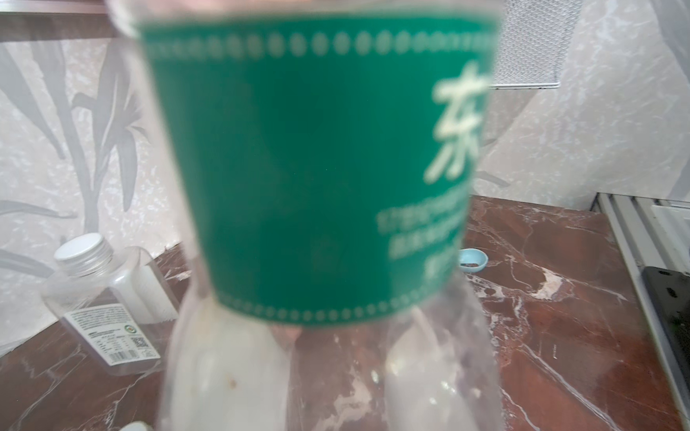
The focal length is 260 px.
1. need distance the surface at <120, 82> to the surface at <557, 135>
Give it in millimetres. A rough figure will do.
810
2. Estimate the camera's range to the surface at <128, 416>. Give it in millimetres. A rough figure will do.
270
3. Looking at this photo, is the surface at <558, 109> farther from the camera than the surface at <66, 145>?
Yes.
4. For the surface at <598, 186> and the surface at <120, 82>, which is farther from the camera?
surface at <598, 186>
5. Measure the straight-line distance from the surface at <128, 416> to the surface at <66, 145>. Give it in millimetres. A rough figure will do.
391
6. Camera-to-surface at <557, 135> range? Give it in millimetres. A rough figure will do.
528
7. camera to the surface at <568, 90> distance pls
Give it in millimetres. A rough figure will do.
489
